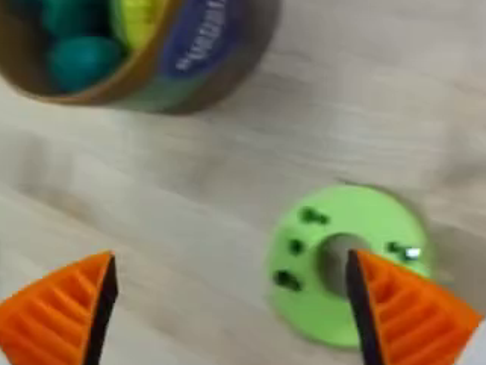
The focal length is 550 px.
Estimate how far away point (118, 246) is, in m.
0.39
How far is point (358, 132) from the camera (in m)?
0.31
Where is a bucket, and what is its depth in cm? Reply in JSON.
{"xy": [159, 79], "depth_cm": 29.3}
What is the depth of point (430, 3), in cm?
29.5
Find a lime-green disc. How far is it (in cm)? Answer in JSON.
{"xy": [352, 215], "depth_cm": 29.6}
